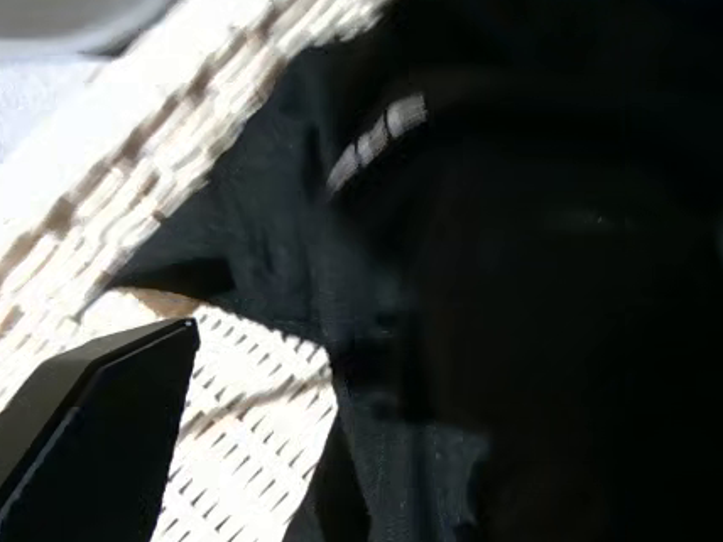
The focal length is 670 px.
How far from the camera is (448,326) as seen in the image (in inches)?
4.17

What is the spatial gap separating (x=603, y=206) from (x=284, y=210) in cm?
7.2

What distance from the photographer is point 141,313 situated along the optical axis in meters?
0.192

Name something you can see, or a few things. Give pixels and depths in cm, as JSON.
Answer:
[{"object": "black garment", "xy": [543, 289], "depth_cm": 10.4}]

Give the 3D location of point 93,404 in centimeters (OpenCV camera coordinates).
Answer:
(-3.1, 1.6, 7.9)

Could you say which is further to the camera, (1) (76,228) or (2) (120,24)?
(2) (120,24)

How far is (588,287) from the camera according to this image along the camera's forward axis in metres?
0.103

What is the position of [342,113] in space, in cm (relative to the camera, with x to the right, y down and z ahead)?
(-0.4, -3.5, 14.7)

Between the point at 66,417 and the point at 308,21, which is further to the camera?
the point at 308,21

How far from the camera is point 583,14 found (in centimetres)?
15.1

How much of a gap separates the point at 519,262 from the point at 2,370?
0.463 feet

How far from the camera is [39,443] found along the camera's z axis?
0.070 metres

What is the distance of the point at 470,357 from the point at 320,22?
0.366 feet

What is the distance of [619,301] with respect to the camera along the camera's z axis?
0.102 meters

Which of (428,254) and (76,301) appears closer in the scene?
(428,254)

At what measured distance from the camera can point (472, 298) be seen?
106mm

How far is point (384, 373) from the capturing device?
11.7cm

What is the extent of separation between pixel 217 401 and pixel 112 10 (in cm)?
14.3
